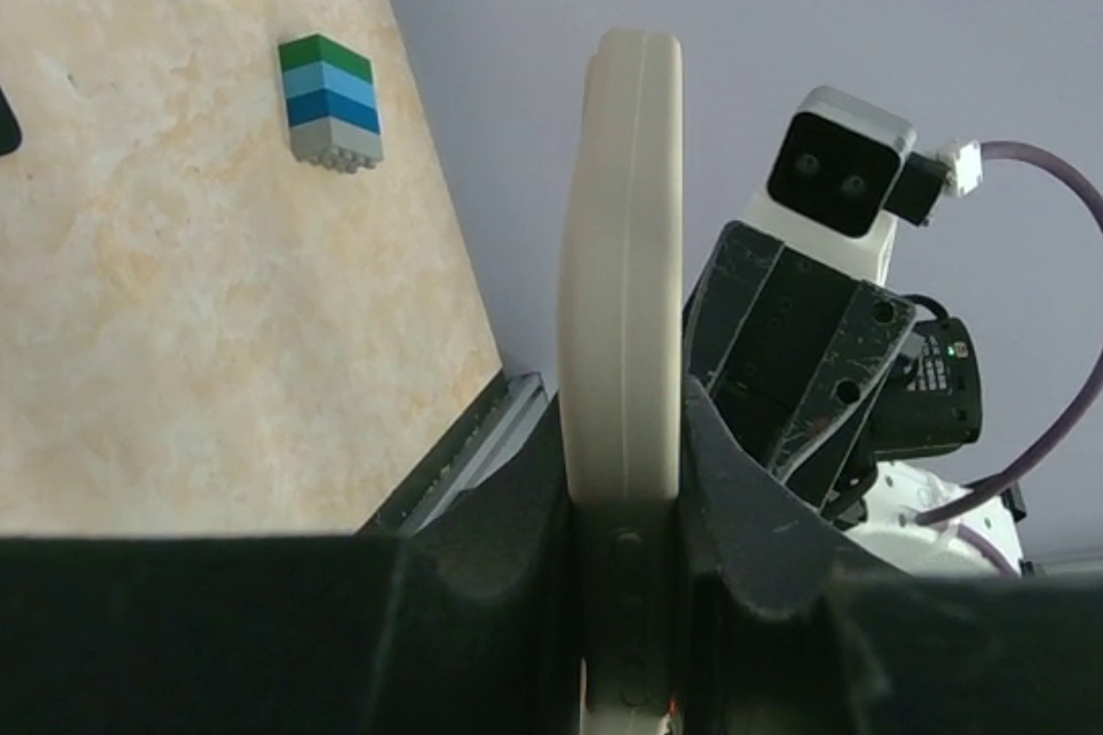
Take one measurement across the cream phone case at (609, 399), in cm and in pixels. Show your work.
Physical size ≈ 1.3 cm
Opposite edges: (558, 399), (679, 401)
Size in pixels = √((679 − 558)² + (401 − 399)²) = 121 px
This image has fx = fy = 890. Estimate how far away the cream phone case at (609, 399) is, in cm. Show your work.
Distance = focal length × physical size / size in pixels = 890 × 1.3 / 121 = 9.6 cm
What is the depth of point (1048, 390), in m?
0.815
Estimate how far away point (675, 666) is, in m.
0.104
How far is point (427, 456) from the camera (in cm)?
67.8
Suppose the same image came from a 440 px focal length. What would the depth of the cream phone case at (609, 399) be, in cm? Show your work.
Distance = focal length × physical size / size in pixels = 440 × 1.3 / 121 = 4.7 cm
